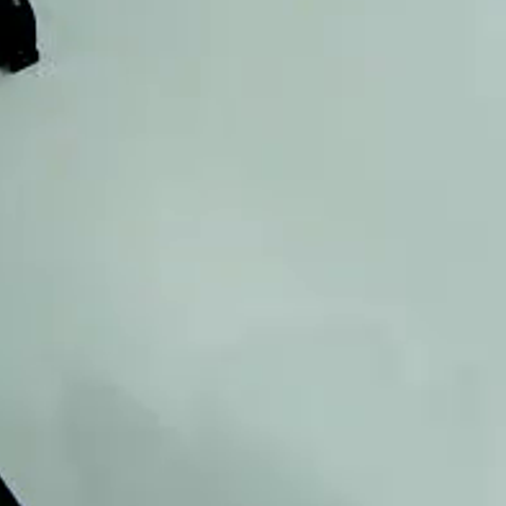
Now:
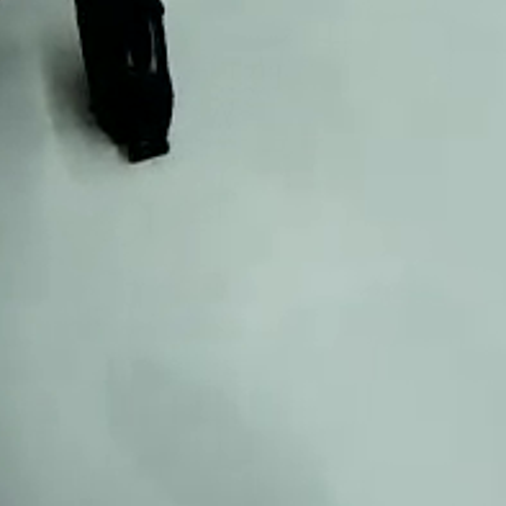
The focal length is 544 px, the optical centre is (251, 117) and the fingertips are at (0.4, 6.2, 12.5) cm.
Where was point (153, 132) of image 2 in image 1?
[25, 45]
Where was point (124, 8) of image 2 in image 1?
out of view
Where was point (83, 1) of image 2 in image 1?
out of view
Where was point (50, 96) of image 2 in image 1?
out of view
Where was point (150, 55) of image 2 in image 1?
out of view
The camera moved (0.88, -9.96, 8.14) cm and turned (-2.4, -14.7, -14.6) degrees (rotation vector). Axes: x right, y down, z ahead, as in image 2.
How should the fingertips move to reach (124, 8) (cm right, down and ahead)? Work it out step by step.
In image 1: out of view, so can't triangulate
Depth: about 27.7 cm
Right of the camera: about -6.7 cm
Down from the camera: about -5.7 cm
From the fingertips = (right, down, depth) - fingertips = (-6.7, -5.7, 27.7) - (0.4, 6.2, 12.5) = (-7.1, -11.9, 15.2) cm
Between the fingers? no
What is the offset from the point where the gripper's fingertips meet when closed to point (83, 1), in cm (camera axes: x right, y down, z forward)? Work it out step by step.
In image 1: out of view, so can't triangulate
Depth: about 28.0 cm
Right of the camera: about -9.1 cm
Down from the camera: about -6.3 cm
From the fingertips = (right, down, depth) - fingertips = (-9.1, -6.3, 28.0) - (0.4, 6.2, 12.5) = (-9.5, -12.5, 15.5) cm
Between the fingers? no
